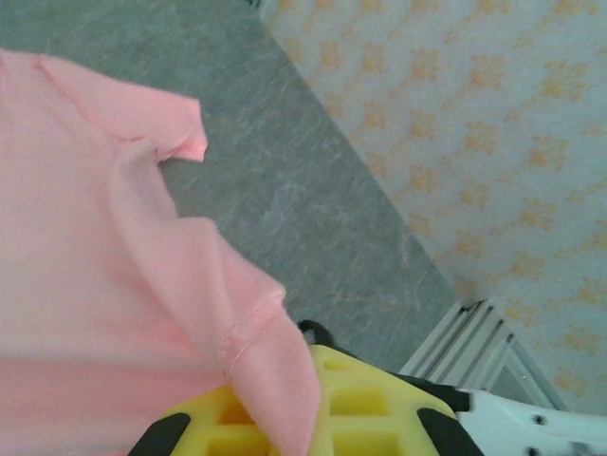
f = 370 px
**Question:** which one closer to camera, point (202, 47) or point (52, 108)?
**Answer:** point (52, 108)

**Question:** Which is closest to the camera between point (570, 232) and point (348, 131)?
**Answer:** point (570, 232)

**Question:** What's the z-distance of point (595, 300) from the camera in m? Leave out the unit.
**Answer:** 0.547

